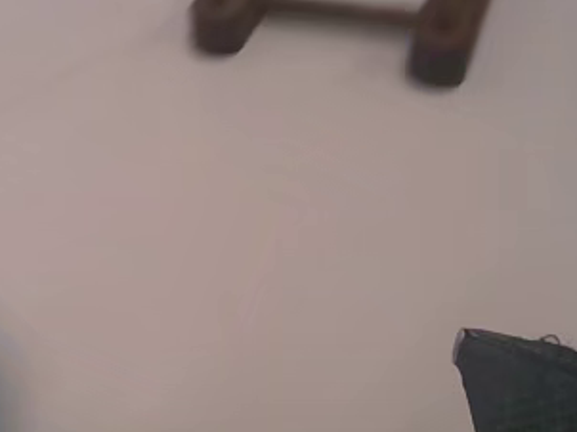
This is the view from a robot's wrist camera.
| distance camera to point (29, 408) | 196 mm |
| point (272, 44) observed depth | 332 mm |
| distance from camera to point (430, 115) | 301 mm |
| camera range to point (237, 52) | 329 mm |
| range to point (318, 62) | 324 mm |
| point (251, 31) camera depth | 336 mm |
